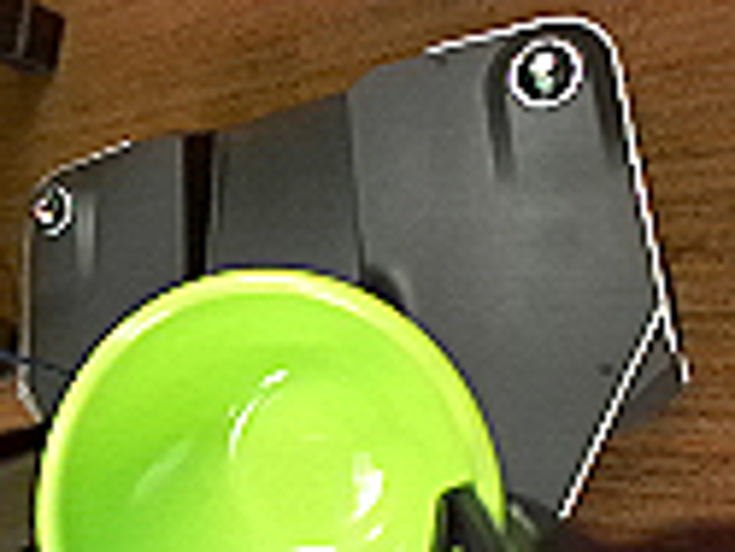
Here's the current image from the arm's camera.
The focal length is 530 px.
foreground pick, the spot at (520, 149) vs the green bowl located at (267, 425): green bowl located at (267, 425)
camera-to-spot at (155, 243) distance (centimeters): 56.9
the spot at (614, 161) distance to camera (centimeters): 39.0
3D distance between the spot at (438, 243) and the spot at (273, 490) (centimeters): 29.7
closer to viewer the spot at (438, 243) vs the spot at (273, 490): spot at (273, 490)
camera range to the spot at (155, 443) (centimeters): 16.6
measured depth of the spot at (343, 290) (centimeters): 15.2
